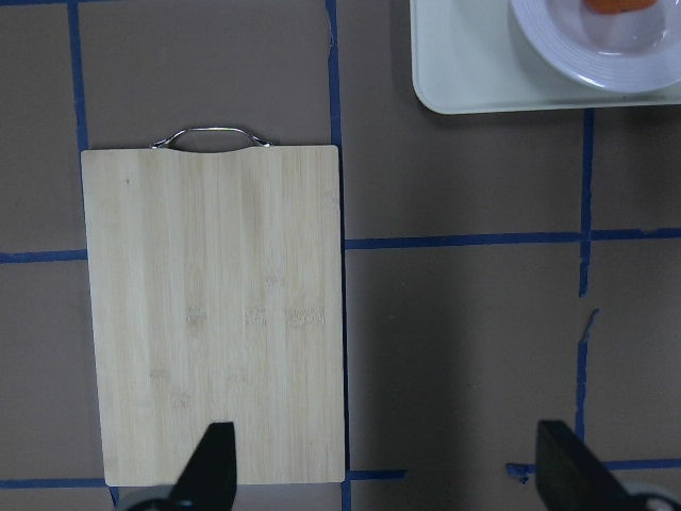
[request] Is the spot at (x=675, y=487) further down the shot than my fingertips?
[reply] Yes.
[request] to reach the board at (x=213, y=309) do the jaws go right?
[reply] No.
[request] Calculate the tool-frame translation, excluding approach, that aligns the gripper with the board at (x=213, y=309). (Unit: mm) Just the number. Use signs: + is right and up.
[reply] -139, -27
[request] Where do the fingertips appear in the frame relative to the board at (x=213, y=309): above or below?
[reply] Below.
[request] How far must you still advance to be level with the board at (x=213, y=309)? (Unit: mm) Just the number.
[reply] 309
